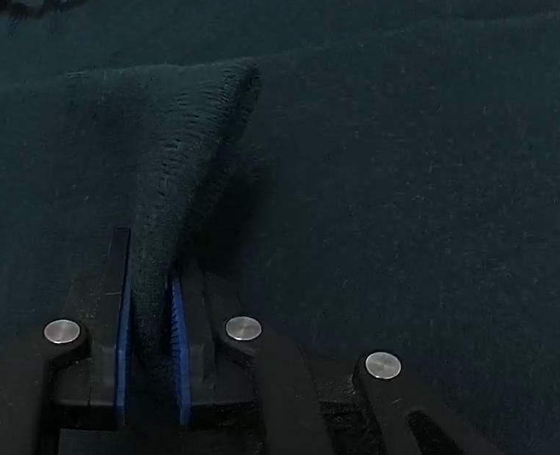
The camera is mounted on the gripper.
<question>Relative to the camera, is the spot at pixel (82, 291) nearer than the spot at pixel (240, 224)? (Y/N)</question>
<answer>Y</answer>
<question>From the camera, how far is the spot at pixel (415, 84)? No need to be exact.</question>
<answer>0.14 metres</answer>
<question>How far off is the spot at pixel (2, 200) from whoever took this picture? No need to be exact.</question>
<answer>0.14 metres</answer>
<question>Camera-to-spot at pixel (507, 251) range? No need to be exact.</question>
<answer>0.12 metres</answer>
